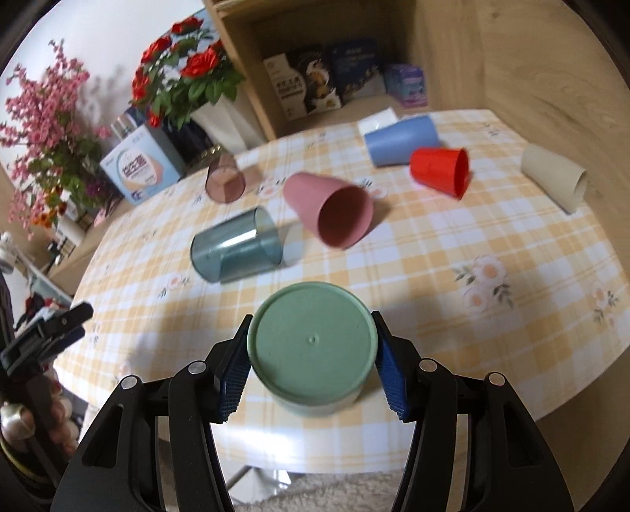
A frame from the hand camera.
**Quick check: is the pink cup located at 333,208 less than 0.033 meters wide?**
Nope

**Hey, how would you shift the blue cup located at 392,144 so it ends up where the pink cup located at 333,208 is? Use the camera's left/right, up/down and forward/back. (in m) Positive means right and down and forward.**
(-0.086, +0.099, -0.008)

